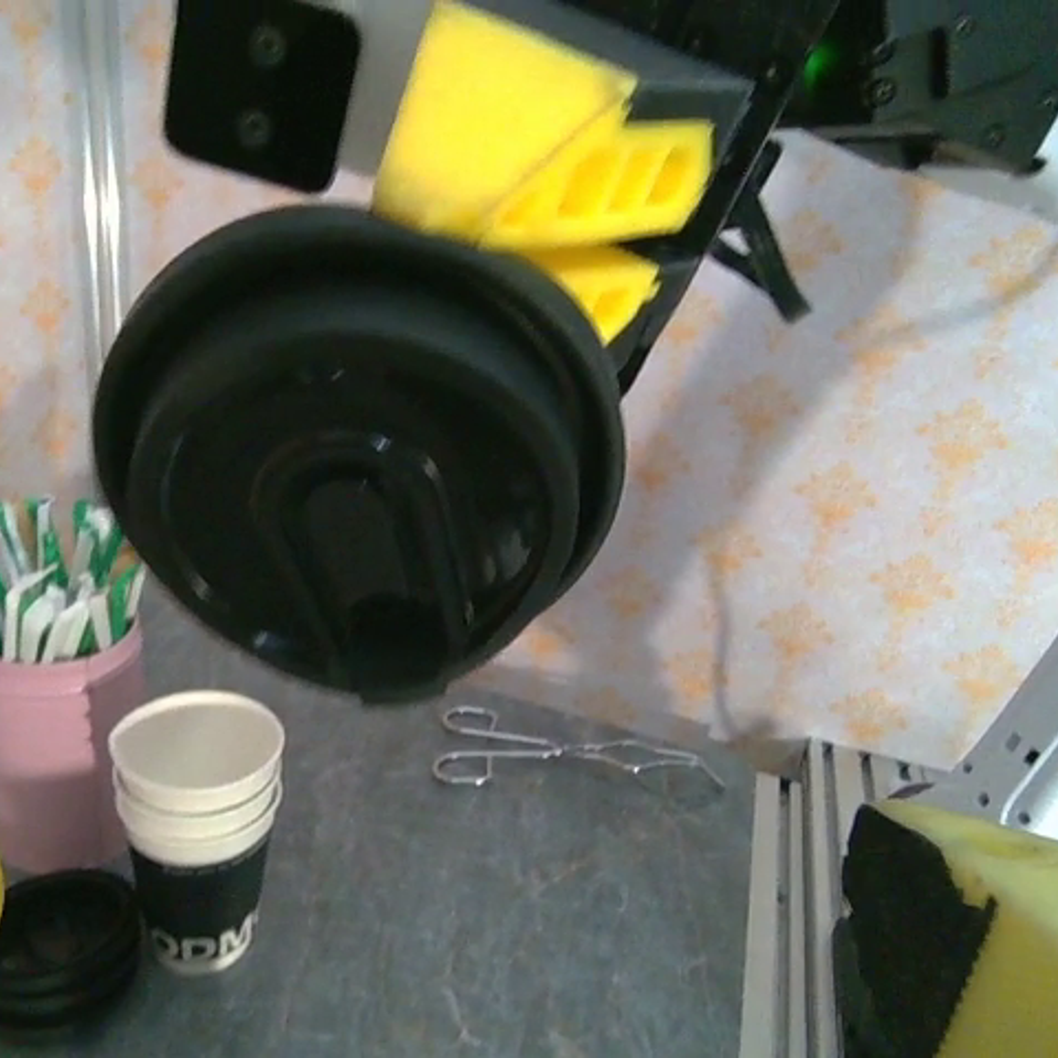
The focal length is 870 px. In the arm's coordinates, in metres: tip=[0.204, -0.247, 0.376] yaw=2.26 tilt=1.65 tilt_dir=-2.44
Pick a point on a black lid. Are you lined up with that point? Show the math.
Black lid: at (349, 452)
Spot straight below the gripper: below the image
Gap right in the image: about -0.013 m
Gap up in the image: about 0.044 m
Image right, in the arm's axes = (cos(yaw), sin(yaw)) = (cos(2.26), sin(2.26)) = (-0.636, 0.772)
Image up, in the arm's axes = (-sin(yaw), cos(yaw)) = (-0.772, -0.636)
Move = gap right * image right + gap up * image up = -0.013 * (-0.636, 0.772) + 0.044 * (-0.772, -0.636) = (-0.026, -0.038) m
New position = tip + move = (0.204, -0.247) + (-0.026, -0.038) = (0.178, -0.285) m
Distance to move = sqrt((-0.026)^2 + (-0.038)^2) = 0.046 m
Lined up (within 0.02 m)? 0.046 >= 0.02, so no
